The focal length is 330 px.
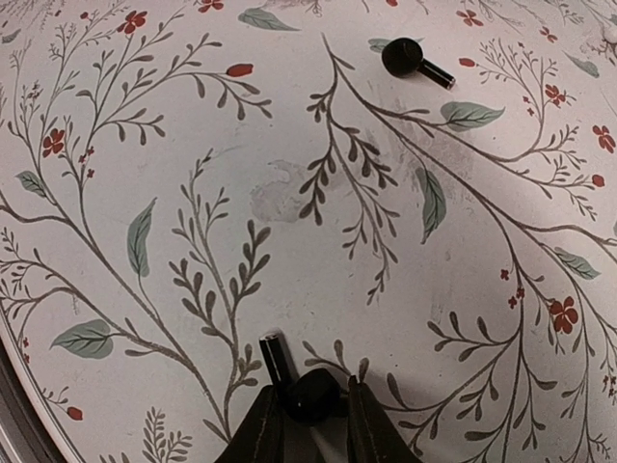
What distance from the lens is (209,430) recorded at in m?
0.093

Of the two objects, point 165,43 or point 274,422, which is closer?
point 274,422

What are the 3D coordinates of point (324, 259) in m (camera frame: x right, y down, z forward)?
(0.005, 0.010, 0.106)

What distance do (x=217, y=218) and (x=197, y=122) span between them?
0.041 m

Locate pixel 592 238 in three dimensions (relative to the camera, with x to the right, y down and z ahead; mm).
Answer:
(121, 4, 105)

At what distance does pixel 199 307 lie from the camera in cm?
10.3

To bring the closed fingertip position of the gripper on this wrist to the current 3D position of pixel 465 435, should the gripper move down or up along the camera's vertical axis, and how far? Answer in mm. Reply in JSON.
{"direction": "down", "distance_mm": 19}

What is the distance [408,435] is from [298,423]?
0.037 metres

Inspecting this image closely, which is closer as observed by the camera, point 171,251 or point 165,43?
point 171,251

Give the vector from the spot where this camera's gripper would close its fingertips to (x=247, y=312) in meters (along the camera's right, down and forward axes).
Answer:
(-0.021, -0.026, 0.009)

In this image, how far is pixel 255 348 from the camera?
100mm

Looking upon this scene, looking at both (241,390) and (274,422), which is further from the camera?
(241,390)

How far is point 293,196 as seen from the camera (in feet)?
0.364

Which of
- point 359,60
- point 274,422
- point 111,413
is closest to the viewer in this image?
point 274,422

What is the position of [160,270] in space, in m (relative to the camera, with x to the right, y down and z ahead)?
(-0.052, 0.014, 0.106)

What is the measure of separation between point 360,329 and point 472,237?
51mm

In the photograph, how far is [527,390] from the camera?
3.65 inches

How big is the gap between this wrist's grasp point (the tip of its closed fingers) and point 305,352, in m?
0.015

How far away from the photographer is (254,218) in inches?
4.30

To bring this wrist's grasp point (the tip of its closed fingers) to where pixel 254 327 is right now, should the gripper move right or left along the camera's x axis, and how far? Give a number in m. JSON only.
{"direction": "left", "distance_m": 0.019}

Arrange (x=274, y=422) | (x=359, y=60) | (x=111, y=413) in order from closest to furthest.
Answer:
(x=274, y=422)
(x=111, y=413)
(x=359, y=60)

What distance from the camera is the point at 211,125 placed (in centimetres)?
11.8

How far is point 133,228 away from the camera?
110mm

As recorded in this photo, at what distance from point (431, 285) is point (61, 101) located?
18.8 centimetres

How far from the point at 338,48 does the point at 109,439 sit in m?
0.183

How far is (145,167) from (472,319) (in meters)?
0.132

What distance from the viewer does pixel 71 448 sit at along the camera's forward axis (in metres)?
0.089
